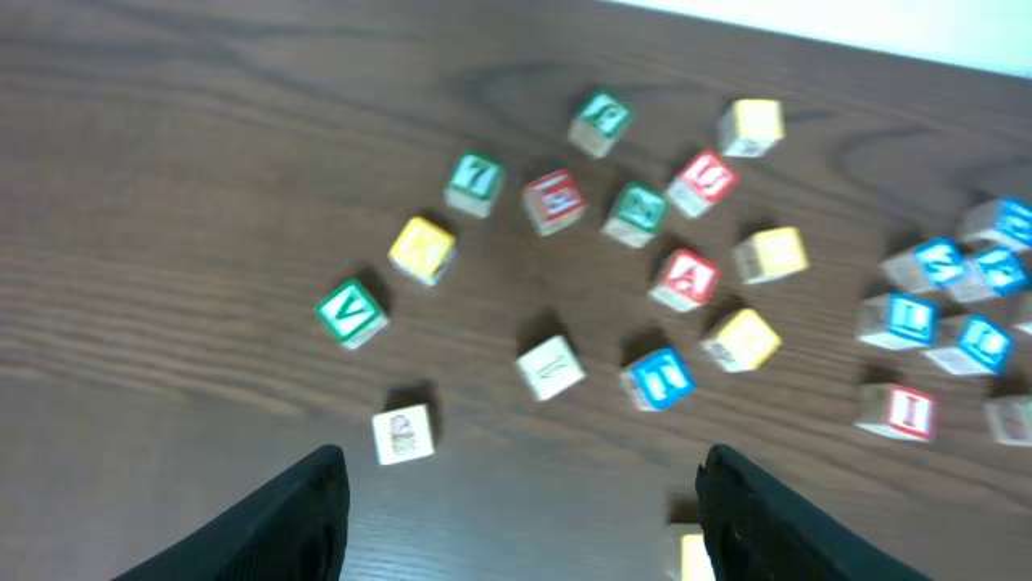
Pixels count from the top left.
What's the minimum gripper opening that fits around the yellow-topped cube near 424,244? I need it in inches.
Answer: 1.4 inches.
